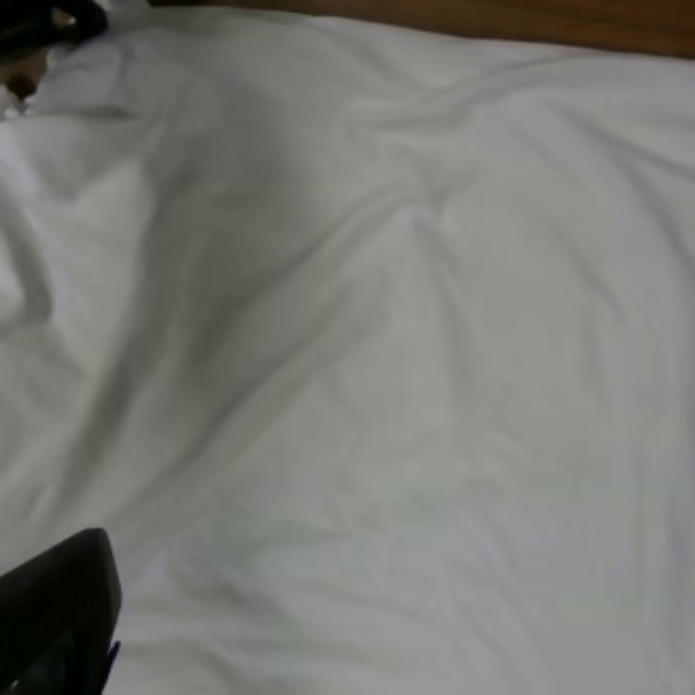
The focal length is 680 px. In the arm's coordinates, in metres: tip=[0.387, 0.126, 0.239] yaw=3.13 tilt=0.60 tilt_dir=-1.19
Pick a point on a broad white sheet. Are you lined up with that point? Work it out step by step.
Broad white sheet: pixel (418, 318)
Spot straight below the gripper: (550, 447)
Offset right in the picture ~ -0.069 m
Offset up in the picture ~ 0.066 m
Picture right, in the arm's axes = (cos(yaw), sin(yaw)) = (cos(3.13), sin(3.13)) = (-1.000, 0.012)
Picture up, in the arm's axes = (-sin(yaw), cos(yaw)) = (-0.012, -1.000)
Move = offset right * picture right + offset up * picture up = -0.069 * (-1.000, 0.012) + 0.066 * (-0.012, -1.000) = (0.068, -0.067) m
Goal = tip + move = (0.387, 0.126) + (0.068, -0.067) = (0.455, 0.059) m
Length of the move = sqrt(0.068**2 + (-0.067)**2) = 0.095 m
Lined up (within 0.02 m)? 0.095 >= 0.02, so no
